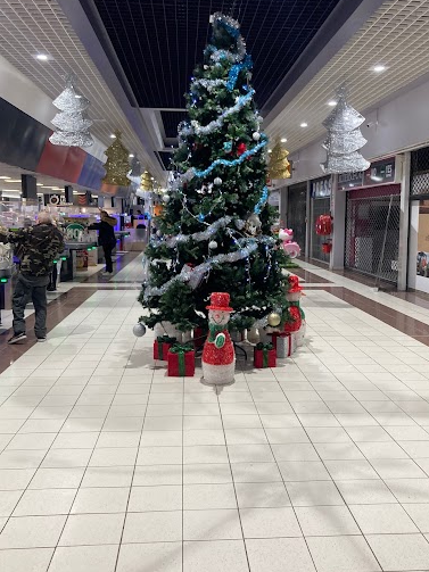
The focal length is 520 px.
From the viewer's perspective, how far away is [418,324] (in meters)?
6.96

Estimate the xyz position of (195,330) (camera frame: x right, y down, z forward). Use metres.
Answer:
(-0.19, 0.44, 5.20)

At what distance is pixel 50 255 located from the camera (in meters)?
5.61

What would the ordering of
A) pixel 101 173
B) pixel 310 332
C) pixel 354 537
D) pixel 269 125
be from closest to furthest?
pixel 354 537
pixel 310 332
pixel 269 125
pixel 101 173

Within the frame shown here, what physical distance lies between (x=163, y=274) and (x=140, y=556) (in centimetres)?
301

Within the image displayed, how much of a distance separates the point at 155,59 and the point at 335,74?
9.79 ft

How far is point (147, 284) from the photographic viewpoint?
16.6 ft

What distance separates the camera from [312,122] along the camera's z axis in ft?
39.2

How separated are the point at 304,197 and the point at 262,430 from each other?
16061 mm

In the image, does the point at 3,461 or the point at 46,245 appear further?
the point at 46,245

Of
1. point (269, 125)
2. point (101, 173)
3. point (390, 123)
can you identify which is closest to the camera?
point (390, 123)

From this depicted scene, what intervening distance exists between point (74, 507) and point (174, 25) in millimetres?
6451

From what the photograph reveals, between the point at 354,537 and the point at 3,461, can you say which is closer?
the point at 354,537

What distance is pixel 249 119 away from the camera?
15.8 ft

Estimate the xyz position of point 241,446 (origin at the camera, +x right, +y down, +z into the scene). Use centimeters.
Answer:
(17, 102, 332)

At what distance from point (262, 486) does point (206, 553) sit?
2.08ft

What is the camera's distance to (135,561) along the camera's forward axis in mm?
2237

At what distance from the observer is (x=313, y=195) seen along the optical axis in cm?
1704

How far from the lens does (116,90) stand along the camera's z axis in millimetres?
8931

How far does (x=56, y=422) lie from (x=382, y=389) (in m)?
2.63

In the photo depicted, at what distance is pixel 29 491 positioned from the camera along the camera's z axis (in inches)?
110

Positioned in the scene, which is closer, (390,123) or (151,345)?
(151,345)

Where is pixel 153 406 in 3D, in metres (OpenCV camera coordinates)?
(-0.47, 0.92, 4.00)
